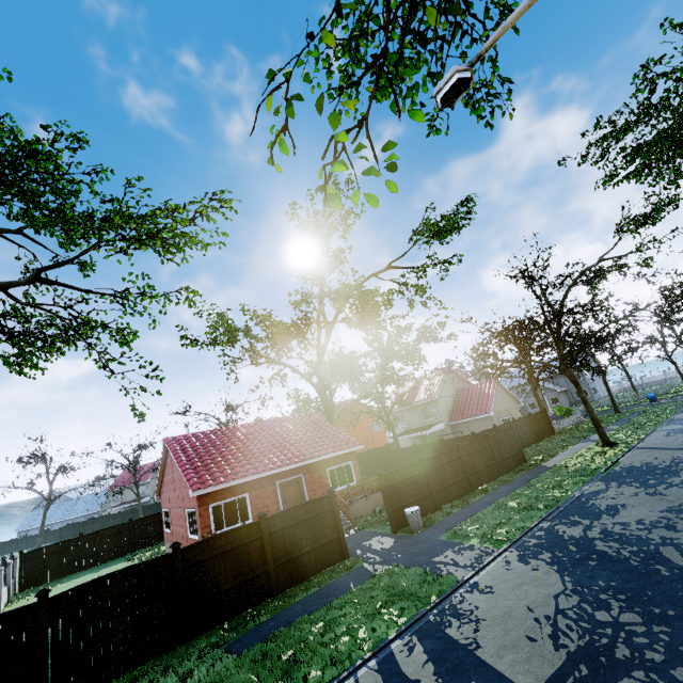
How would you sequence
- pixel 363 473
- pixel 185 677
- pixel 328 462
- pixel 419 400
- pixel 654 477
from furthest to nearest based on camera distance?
pixel 419 400
pixel 363 473
pixel 328 462
pixel 654 477
pixel 185 677

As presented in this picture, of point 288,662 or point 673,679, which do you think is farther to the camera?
point 288,662

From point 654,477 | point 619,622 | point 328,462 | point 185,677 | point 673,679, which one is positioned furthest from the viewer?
point 328,462

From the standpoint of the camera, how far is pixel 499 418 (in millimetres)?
34688

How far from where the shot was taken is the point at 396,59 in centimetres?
543

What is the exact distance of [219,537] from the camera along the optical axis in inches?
431

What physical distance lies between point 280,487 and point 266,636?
1004 centimetres

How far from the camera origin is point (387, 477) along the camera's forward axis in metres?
15.6

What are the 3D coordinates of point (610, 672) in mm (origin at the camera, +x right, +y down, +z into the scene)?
(4217, 5185, 5344)

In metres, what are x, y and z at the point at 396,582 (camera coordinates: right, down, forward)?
(1.63, 7.15, 10.14)

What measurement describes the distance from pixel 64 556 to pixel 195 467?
17.0 m

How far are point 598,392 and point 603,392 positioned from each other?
8.30ft

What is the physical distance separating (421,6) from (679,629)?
12.4m

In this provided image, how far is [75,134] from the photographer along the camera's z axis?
1850 cm

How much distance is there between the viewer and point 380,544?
13.8 metres

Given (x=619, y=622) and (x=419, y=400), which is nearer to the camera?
(x=619, y=622)

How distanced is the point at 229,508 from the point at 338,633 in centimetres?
1058

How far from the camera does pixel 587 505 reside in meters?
12.7

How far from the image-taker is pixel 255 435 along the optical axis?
72.7 ft

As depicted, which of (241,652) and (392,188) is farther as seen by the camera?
(241,652)

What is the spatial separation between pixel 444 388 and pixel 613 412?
1974 centimetres

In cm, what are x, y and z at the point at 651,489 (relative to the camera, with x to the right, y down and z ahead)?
(1144, 545, 1260)

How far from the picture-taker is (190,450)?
64.0 feet
